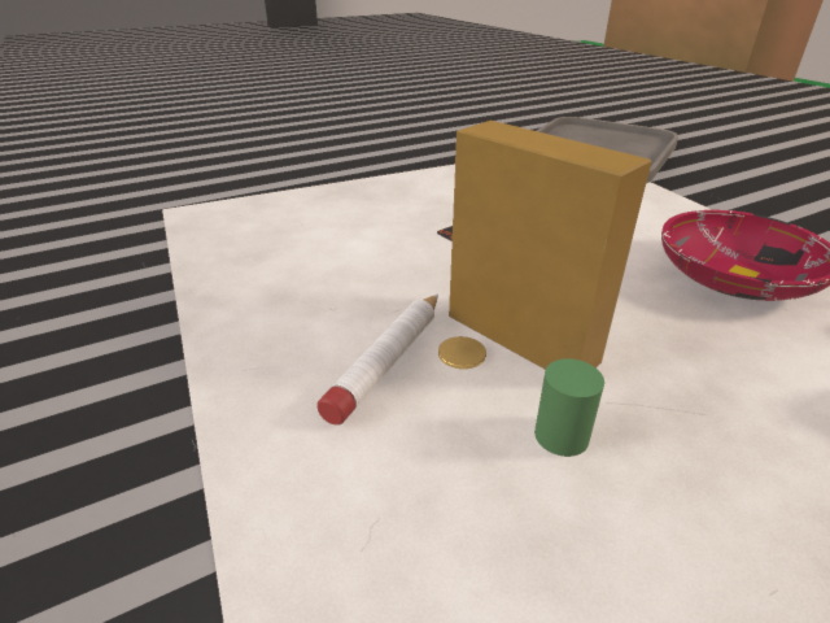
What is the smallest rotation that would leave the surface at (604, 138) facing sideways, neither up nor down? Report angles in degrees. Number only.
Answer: 90
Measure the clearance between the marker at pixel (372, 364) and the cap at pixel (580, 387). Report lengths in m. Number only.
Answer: 0.066
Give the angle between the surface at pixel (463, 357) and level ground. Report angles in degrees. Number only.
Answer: 0
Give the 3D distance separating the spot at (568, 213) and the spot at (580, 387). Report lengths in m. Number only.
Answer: 0.064
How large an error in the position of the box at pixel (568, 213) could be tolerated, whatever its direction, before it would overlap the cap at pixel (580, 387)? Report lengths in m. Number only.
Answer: 0.020
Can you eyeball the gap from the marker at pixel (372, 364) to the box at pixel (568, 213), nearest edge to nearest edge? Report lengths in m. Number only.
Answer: 0.007
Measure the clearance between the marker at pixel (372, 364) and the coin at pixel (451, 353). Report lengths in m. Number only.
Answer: 0.011
